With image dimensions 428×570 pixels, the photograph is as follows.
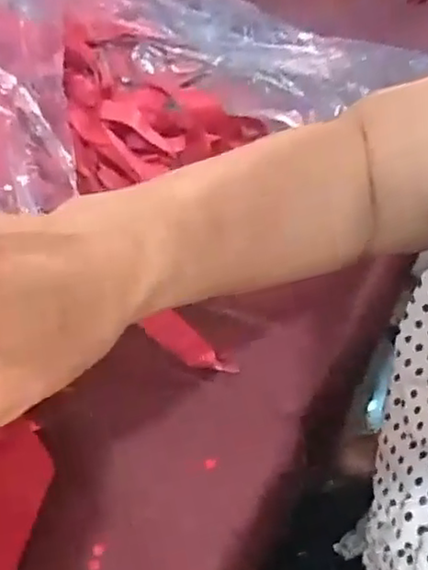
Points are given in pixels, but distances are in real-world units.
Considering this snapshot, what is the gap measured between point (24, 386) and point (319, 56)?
55.7cm

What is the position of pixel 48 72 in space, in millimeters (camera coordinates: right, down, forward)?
(-126, -160, 522)

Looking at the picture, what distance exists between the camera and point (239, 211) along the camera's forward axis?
276mm

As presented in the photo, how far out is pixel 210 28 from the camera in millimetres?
681

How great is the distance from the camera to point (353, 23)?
0.873m

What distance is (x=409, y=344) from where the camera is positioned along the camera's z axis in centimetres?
31.2

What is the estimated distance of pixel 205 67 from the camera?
60.8 cm

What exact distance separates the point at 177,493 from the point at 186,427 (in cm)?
4.0

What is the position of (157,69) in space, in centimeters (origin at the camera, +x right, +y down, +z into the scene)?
(-4.9, -18.6, 59.8)

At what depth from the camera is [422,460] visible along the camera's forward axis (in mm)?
271

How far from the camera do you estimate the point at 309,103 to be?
2.028 feet

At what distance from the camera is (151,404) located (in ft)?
1.149

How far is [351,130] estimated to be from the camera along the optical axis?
0.339 metres

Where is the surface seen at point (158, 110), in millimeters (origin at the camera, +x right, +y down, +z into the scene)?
(-43, -136, 540)

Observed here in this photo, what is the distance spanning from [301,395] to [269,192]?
0.461 ft
